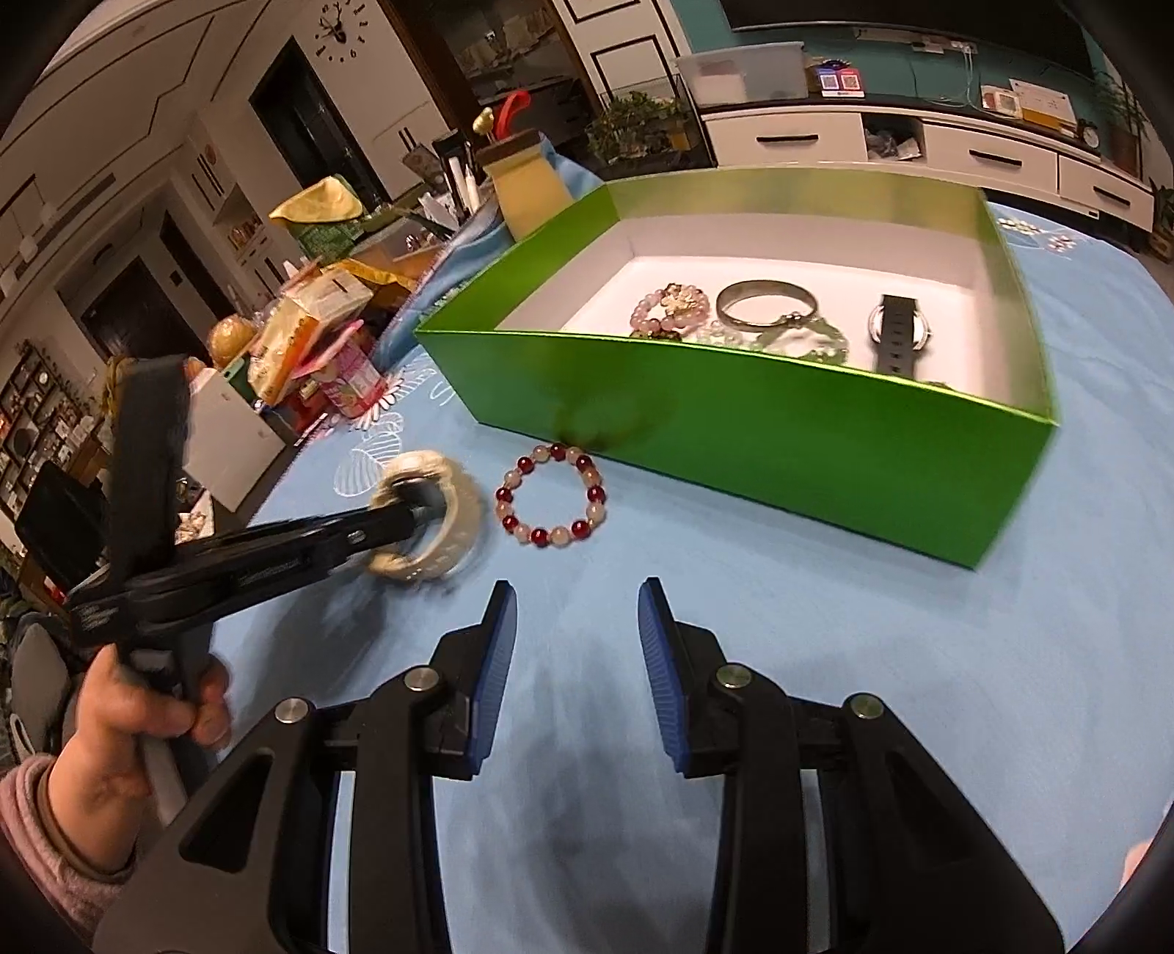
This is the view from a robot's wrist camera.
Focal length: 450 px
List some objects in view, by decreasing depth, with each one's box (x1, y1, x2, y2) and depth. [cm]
green potted plant: [588, 92, 690, 165], 142.9 cm
pink beaded bracelet: [630, 283, 710, 337], 25.5 cm
silver bangle: [715, 280, 818, 332], 25.1 cm
red beaded bracelet: [495, 443, 606, 548], 18.8 cm
black wristwatch: [868, 295, 931, 379], 15.6 cm
green box: [417, 168, 1056, 567], 9.9 cm

